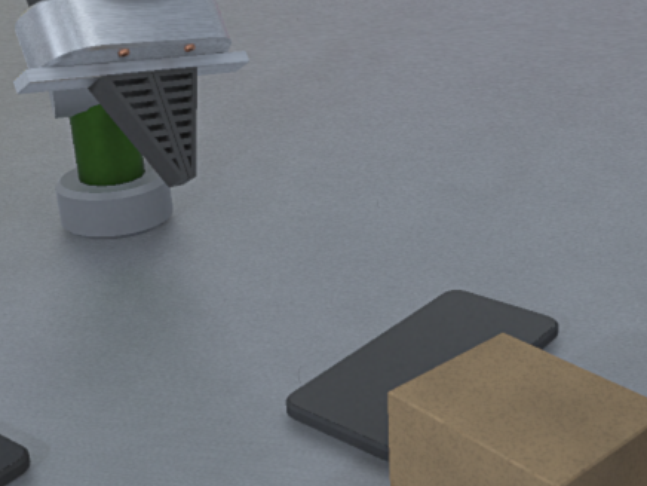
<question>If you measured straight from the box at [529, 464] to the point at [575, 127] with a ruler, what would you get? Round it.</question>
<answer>59 cm.</answer>
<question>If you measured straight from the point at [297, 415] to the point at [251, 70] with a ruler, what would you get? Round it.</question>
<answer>74 cm.</answer>
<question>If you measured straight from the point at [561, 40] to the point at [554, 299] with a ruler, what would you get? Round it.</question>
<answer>72 cm.</answer>
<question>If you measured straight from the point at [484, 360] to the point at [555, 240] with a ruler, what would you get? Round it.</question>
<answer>27 cm.</answer>
